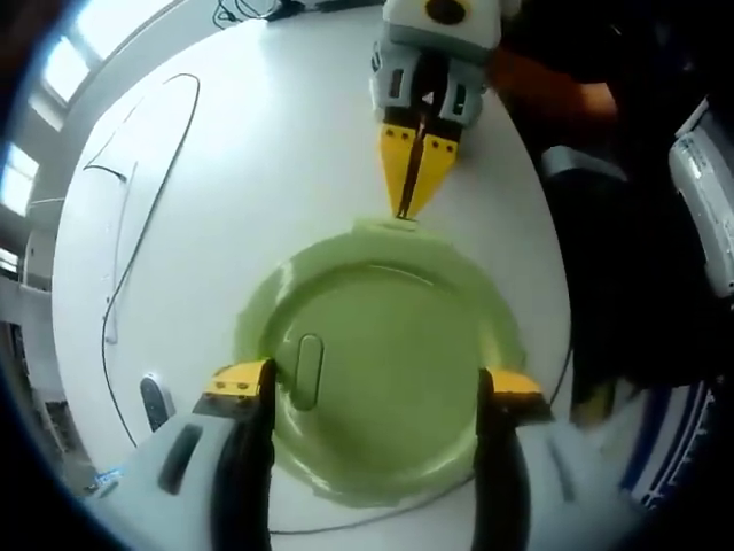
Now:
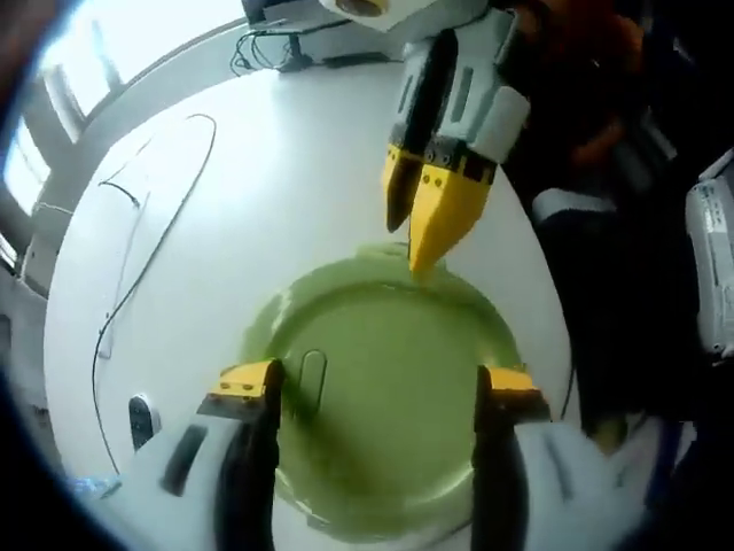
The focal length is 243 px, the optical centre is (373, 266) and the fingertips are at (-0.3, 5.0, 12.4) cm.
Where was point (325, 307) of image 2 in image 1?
[323, 286]
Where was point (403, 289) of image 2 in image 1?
[402, 269]
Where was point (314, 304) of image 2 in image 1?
[313, 283]
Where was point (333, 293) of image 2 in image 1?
[330, 272]
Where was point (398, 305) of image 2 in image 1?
[397, 285]
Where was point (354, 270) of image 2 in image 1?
[352, 247]
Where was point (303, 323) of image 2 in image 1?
[300, 304]
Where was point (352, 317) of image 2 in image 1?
[350, 297]
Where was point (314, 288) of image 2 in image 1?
[312, 266]
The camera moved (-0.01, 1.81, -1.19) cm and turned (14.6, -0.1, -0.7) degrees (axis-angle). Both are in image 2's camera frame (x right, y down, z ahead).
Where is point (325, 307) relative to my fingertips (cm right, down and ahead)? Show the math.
Match in image 1: (323, 286)
Lens distortion: small
Corrected for the turn = (323, 286) rotated by (-14.6, 0.1, 0.7) degrees = (320, 350)
Disparity in y = 350 - 307 = 43 px
Pixels from centre = 350 - 266 = 84 px
Depth = (focal length * move down - pixels from centre * move ahead) / disparity = (243 * 1.81 - 84 * (-1.19)) / 43 = (439.83 - (-99.96)) / 43 = 539.79 / 43 = 12.6 cm
Right of the camera = (x - centre x) * depth / focal length = (325 - 373) * 12.6 / 243 = -2.5 cm
Down from the camera = (y - centre y) * depth / focal length = (307 - 266) * 12.6 / 243 = 2.1 cm
Offset = (right, down, depth) - fingertips = (-2.5, 2.1, 12.6) - (-0.3, 5.0, 12.4) = (-2.2, -2.9, 0.2) cm
If I closed now, would that point be between the fingertips? no
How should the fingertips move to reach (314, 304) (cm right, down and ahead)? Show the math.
Match in image 1: (313, 283)
Lens distortion: small
Corrected for the turn = (313, 283) rotated by (-14.6, 0.1, 0.7) degrees = (310, 347)
Disparity in y = 347 - 304 = 43 px
Pixels from centre = 347 - 266 = 81 px
Depth = (focal length * move down - pixels from centre * move ahead) / disparity = (243 * 1.81 - 81 * (-1.19)) / 43 = (439.83 - (-96.39)) / 43 = 536.22 / 43 = 12.5 cm
Right of the camera = (x - centre x) * depth / focal length = (314 - 373) * 12.5 / 243 = -3.0 cm
Down from the camera = (y - centre y) * depth / focal length = (304 - 266) * 12.5 / 243 = 2.0 cm
Offset = (right, down, depth) - fingertips = (-3.0, 2.0, 12.5) - (-0.3, 5.0, 12.4) = (-2.7, -3.0, 0.1) cm
If I closed now, would that point be between the fingertips? no
